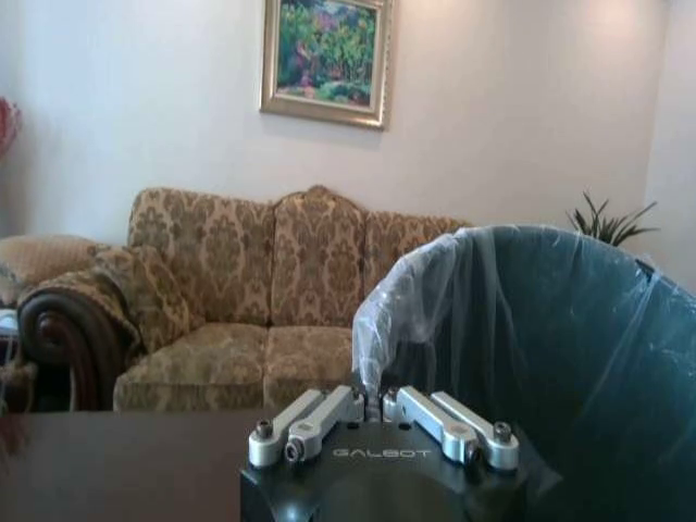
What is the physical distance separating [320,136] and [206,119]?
707mm

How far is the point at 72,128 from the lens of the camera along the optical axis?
2.04m

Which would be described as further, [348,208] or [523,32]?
[523,32]

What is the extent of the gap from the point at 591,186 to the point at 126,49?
10.747 ft

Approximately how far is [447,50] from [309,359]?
1871mm

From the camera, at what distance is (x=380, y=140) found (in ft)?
7.89

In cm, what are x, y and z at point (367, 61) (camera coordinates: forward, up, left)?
(231.5, 97.9, -10.6)

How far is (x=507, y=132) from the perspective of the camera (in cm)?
255.8

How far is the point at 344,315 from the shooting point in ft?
6.69

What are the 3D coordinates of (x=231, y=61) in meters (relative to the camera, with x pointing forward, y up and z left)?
(2.173, 0.919, 0.735)

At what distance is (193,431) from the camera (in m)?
0.91

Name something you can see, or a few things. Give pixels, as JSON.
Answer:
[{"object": "trash bin", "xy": [522, 337]}]

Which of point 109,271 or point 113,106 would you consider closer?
point 109,271

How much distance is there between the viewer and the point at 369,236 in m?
2.14

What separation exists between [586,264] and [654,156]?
3.38 meters

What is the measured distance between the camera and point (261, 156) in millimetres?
2261

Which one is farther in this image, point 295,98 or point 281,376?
point 295,98

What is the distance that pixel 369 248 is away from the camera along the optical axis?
83.69 inches
